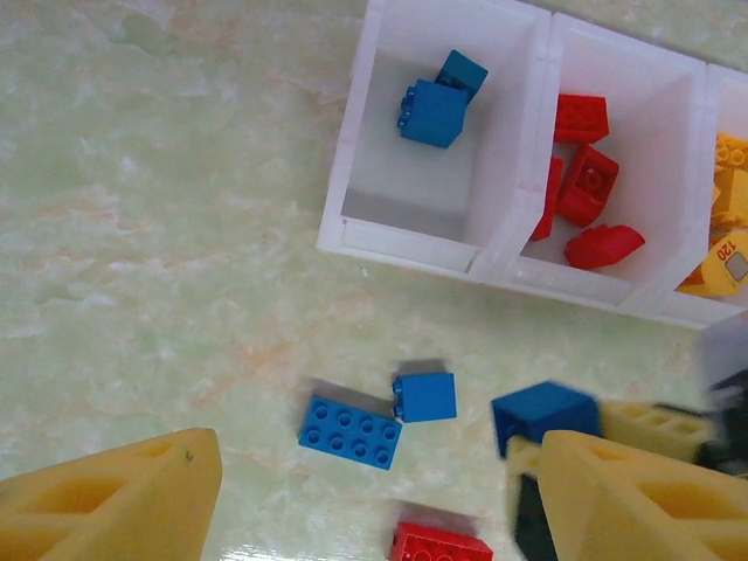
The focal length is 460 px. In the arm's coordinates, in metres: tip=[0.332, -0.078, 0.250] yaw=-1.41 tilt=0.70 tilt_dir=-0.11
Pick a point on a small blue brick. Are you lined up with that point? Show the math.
Small blue brick: at (344, 431)
Where the gripper would land if lowered vertically: (308, 373)
Offset right in the image ≈ 0.023 m
Offset up in the image ≈ -0.037 m
Image right, in the arm's axes = (cos(yaw), sin(yaw)) = (cos(-1.41), sin(-1.41)) = (0.160, -0.987)
Image up, in the arm's axes = (-sin(yaw), cos(yaw)) = (0.987, 0.160)
Move = offset right × image right + offset up × image up = 0.023 × (0.160, -0.987) + (-0.037) × (0.987, 0.160) = (-0.033, -0.029) m
Goal = tip + move = (0.332, -0.078) + (-0.033, -0.029) = (0.299, -0.107) m
Distance to move = √((-0.033)² + (-0.029)²) = 0.044 m
Lined up (within 0.02 m)? 0.044 ≥ 0.02, so no
